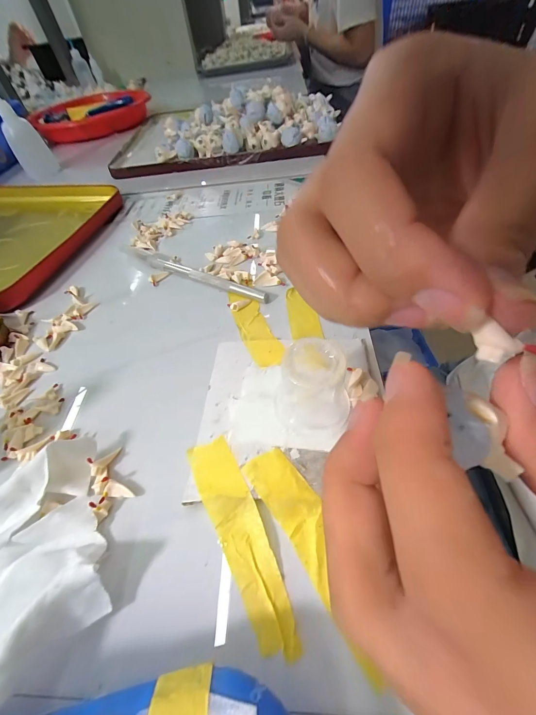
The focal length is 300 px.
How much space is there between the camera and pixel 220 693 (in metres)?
0.076

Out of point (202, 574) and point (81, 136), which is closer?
point (202, 574)

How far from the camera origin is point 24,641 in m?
0.095

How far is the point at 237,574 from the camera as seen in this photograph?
0.383ft

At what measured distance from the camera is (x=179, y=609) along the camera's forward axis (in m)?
0.112

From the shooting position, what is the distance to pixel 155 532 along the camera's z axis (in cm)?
12.8

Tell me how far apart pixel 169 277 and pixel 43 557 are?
0.191 meters

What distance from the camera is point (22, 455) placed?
15.3cm

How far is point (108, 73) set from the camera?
85.5 cm

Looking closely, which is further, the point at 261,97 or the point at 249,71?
the point at 249,71

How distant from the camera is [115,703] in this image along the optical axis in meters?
0.079

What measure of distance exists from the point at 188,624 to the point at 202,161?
0.431 m

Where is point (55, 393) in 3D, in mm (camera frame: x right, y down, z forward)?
(-128, 22, 179)

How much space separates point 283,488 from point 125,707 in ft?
0.251

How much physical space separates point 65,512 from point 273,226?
0.825 feet

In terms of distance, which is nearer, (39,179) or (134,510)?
(134,510)

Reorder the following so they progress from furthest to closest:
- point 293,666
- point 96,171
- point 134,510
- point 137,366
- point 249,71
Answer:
point 249,71 → point 96,171 → point 137,366 → point 134,510 → point 293,666

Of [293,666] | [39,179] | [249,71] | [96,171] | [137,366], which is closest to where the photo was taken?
[293,666]

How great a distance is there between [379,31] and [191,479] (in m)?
1.242

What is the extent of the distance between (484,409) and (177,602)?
0.126m

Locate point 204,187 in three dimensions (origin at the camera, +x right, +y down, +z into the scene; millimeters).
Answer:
(-74, -199, 347)

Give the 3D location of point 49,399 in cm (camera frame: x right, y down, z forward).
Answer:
(-12.9, 2.5, 17.6)

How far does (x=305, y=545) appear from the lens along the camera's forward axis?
11.9 centimetres
